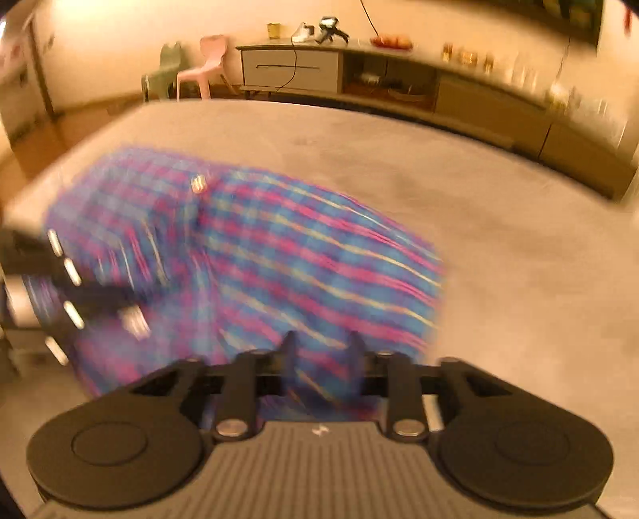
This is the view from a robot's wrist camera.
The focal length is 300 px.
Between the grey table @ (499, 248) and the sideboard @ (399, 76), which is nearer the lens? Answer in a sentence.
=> It's the grey table.
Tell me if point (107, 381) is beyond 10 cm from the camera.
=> yes
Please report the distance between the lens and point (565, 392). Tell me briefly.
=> Maybe 16.0 cm.
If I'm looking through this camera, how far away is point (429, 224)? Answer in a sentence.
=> It's 26.6 cm away.
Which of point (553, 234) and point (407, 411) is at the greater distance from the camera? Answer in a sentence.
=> I'd go with point (553, 234).
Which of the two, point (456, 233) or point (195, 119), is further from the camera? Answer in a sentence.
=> Point (195, 119) is further.
